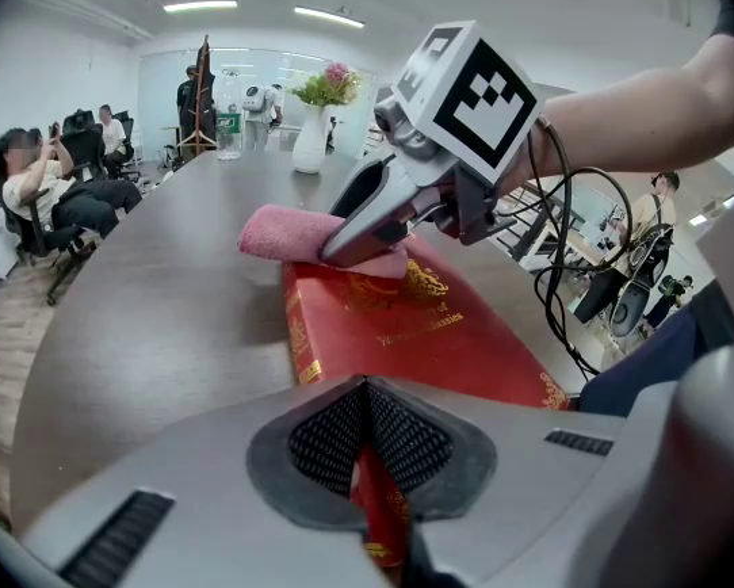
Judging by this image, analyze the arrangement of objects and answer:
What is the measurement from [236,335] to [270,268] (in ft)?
0.31

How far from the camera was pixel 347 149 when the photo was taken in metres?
4.56

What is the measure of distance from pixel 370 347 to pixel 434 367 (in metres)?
0.04

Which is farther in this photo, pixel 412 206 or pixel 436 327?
pixel 436 327

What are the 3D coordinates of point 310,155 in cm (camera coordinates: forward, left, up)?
(52.0, 17.0, 41.4)

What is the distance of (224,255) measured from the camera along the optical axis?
0.22 m

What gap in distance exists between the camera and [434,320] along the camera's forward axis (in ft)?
0.53

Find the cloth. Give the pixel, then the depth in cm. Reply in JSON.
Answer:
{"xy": [299, 232], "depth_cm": 15.3}

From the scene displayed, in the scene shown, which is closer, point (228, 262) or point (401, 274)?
point (401, 274)

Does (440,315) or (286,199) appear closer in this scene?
(440,315)

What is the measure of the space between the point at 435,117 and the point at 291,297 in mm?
152

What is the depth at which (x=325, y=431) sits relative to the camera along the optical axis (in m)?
0.08

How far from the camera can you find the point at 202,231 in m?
0.25

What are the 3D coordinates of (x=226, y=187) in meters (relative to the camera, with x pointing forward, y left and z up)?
(0.374, 0.321, 0.237)

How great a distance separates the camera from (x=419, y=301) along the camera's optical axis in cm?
17.4

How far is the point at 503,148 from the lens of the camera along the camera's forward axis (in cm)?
8.6

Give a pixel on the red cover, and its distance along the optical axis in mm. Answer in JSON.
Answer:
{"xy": [413, 329], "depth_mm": 151}

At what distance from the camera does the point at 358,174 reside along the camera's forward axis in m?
0.17

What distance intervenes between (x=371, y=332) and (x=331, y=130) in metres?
5.90
